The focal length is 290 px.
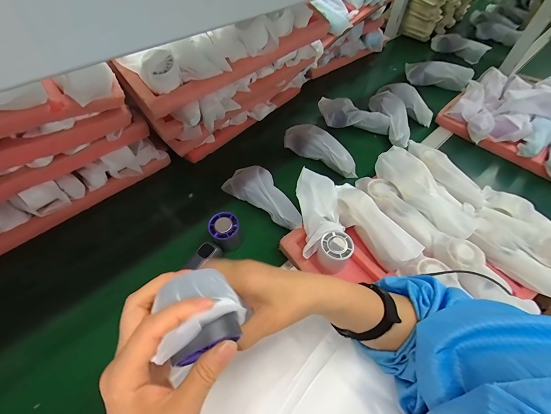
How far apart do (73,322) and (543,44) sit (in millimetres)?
2066

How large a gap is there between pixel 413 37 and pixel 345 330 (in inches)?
48.61

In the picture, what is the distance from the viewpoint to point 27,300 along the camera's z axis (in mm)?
581

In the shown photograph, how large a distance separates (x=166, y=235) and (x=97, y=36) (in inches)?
23.73

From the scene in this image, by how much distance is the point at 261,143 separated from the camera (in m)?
0.850

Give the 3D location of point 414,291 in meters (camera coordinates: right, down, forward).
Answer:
(0.178, 0.108, 0.367)

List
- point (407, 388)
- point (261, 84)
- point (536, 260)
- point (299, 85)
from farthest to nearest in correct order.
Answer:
1. point (299, 85)
2. point (261, 84)
3. point (536, 260)
4. point (407, 388)

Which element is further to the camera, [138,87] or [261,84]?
[261,84]

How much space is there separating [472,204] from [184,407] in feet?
1.845

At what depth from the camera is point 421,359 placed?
0.984 ft

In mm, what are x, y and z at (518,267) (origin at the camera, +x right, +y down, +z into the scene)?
(400, 99, 471)

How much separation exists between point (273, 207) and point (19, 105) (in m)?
0.396

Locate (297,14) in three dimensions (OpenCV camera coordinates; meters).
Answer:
(0.044, -0.377, 0.561)

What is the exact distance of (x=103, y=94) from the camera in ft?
1.432

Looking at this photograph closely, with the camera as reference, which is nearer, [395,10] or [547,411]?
[547,411]

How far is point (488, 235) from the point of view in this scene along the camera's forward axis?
1.602ft

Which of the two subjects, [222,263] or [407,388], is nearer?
[222,263]

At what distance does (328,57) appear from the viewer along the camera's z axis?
0.918 meters

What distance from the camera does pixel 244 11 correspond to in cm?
111.9

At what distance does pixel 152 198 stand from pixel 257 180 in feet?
1.049

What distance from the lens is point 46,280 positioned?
59.5cm

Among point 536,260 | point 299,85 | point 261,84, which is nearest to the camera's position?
point 536,260

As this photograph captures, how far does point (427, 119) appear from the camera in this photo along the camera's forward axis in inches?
30.30
